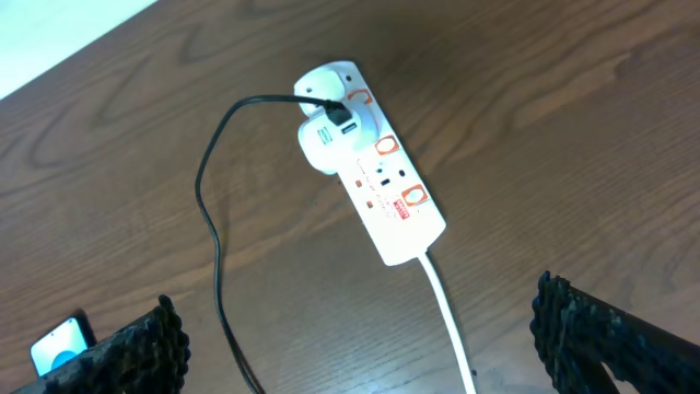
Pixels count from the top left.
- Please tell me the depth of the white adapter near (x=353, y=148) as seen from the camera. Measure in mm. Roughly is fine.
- ~306 millimetres
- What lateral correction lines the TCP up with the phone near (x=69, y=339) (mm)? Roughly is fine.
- 309 millimetres to the left
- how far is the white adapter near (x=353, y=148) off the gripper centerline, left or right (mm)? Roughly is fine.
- 5 millimetres to the right
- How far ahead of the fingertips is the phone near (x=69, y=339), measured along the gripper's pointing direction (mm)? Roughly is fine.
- ~214 millimetres
